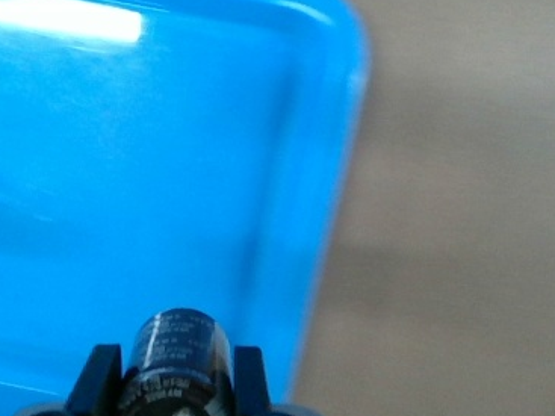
Query: Checking: how far is the capacitor at pixel column 171, row 413 from my camera right now? Measure in centimeters.
Result: 13.0 centimetres.
Query: Straight-line distance, the capacitor at pixel column 171, row 413 to the spot at pixel column 337, row 159? Measure in centimeters.
Result: 16.6 centimetres.
Query: how far away is the blue tray at pixel column 334, row 111 from the camera in this shot
Measure in centimeters.
Result: 26.7 centimetres.
Query: Which is farther out, the spot at pixel column 200, row 350 or the spot at pixel column 337, row 159?
Result: The spot at pixel column 337, row 159.
Query: What's the distance between the spot at pixel column 156, row 24 and the blue tray at pixel column 334, row 111? Measure in centimeters.
Result: 9.5 centimetres.
Query: Given the spot at pixel column 156, row 24 and the spot at pixel column 263, row 401, return the one closer to the camera.
Result: The spot at pixel column 263, row 401.
Query: please estimate depth for the spot at pixel column 507, row 191
Measure in centimeters.
Result: 31.1 centimetres.
